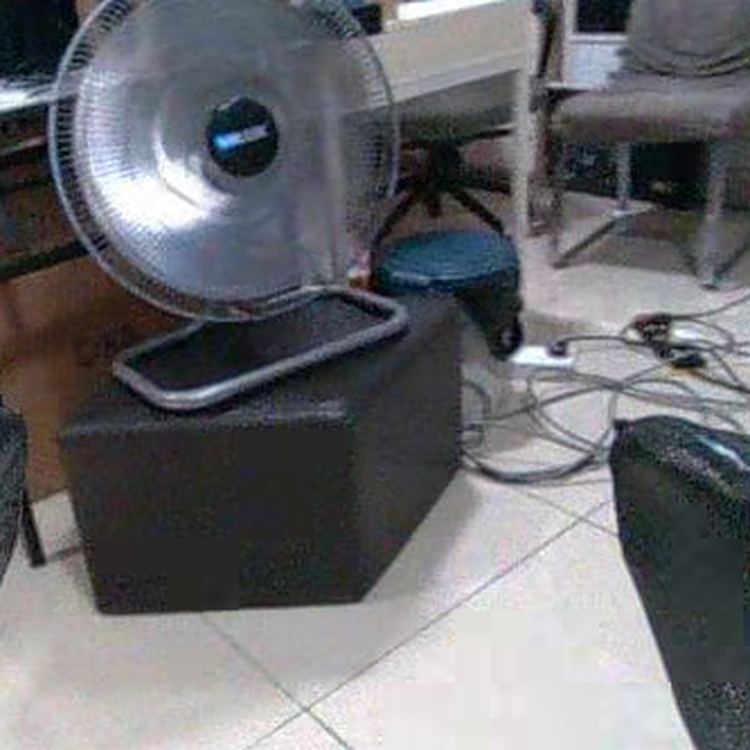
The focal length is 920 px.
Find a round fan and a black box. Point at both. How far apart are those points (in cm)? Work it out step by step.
Round fan: pixel (226, 127), depth: about 104.1 cm
Black box: pixel (296, 449), depth: about 106.3 cm
Gap across the image: about 37.8 cm
Depth gap = 106.3 - 104.1 = 2.2 cm
Total distance = sqrt(gap across the image^2 + depth gap^2) = sqrt(37.8^2 + 2.2^2) = 37.9 cm
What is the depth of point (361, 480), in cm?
109.0
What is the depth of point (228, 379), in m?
1.092
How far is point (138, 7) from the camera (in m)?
1.041
